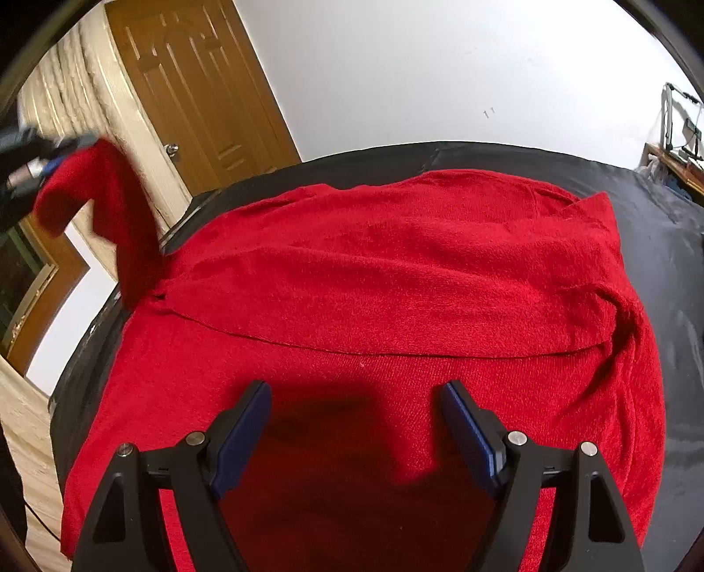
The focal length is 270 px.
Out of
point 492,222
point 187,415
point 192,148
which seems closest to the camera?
point 187,415

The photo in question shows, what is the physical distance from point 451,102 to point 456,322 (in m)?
1.40

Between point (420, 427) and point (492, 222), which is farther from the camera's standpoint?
point (492, 222)

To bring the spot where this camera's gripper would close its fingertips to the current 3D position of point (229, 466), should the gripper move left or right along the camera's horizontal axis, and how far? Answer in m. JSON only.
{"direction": "left", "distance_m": 0.040}

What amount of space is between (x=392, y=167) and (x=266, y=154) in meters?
1.40

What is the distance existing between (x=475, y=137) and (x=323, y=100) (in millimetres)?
883

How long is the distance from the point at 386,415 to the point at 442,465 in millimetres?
34

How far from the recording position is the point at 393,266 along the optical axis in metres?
0.15

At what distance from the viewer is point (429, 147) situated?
34.9 cm

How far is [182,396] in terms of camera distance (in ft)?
0.47

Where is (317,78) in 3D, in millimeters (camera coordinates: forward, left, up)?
(1117, 218, 1301)

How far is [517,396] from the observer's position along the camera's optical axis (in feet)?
0.33

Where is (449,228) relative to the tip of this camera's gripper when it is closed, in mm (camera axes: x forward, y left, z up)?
(34, -59, 88)

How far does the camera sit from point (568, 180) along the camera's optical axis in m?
0.21

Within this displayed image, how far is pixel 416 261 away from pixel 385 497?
13.0 centimetres

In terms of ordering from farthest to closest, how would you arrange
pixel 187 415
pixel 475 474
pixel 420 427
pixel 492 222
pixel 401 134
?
pixel 401 134 → pixel 492 222 → pixel 187 415 → pixel 420 427 → pixel 475 474

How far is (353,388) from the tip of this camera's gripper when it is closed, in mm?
7

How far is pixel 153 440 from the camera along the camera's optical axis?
121 millimetres

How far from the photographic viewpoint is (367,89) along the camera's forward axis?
1.10 m

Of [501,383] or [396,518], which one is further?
[501,383]

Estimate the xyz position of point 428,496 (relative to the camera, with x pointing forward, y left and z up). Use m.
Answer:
(0.086, -0.029, -0.076)

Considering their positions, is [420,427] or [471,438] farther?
[420,427]

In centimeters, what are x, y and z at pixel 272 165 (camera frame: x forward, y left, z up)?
(142.6, 51.2, 86.3)

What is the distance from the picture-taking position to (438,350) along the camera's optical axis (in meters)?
0.12

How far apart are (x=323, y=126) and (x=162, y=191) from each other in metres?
1.05

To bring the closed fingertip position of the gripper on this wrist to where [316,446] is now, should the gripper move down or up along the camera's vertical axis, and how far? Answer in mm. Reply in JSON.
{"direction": "down", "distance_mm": 27}

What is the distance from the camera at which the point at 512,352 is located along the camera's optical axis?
11.2cm
